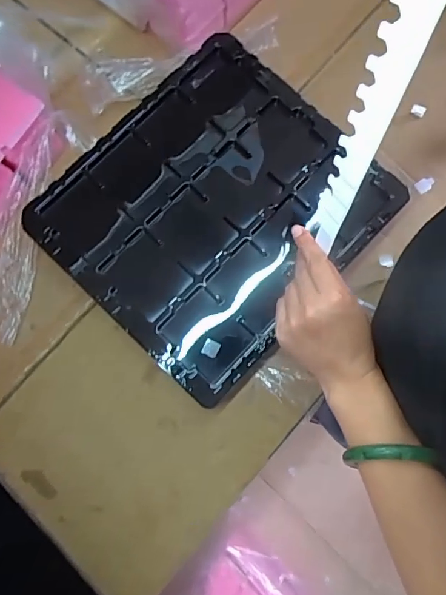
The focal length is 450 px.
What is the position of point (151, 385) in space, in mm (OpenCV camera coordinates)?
(-94, 116, 596)

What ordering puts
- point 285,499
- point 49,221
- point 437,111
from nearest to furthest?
point 49,221, point 437,111, point 285,499

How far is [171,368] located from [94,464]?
0.554 ft

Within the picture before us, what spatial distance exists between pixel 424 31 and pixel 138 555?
1.916ft

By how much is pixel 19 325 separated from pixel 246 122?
39.5cm

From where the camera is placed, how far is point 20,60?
596mm

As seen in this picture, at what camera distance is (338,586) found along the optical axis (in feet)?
3.87

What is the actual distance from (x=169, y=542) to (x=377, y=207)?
0.48 metres

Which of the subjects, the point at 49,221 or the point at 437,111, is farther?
the point at 437,111

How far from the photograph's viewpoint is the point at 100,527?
21.71 inches

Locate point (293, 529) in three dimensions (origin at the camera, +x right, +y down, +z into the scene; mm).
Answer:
(190, 622, 1204)

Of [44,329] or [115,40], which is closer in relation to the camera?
[44,329]

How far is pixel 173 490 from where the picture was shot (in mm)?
566

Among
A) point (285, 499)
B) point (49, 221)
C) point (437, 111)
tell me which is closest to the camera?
point (49, 221)

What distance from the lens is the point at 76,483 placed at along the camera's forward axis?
57.1cm

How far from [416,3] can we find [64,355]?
0.53 metres

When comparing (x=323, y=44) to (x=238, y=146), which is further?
(x=323, y=44)

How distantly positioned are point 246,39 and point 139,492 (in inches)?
25.18

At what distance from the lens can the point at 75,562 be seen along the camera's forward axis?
54.4cm

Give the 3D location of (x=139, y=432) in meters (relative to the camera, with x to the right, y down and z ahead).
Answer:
(-0.107, 0.174, 0.585)

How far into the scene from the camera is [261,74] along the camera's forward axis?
58.5 centimetres

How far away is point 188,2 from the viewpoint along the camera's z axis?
577 millimetres

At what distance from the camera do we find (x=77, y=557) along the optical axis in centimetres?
54.5
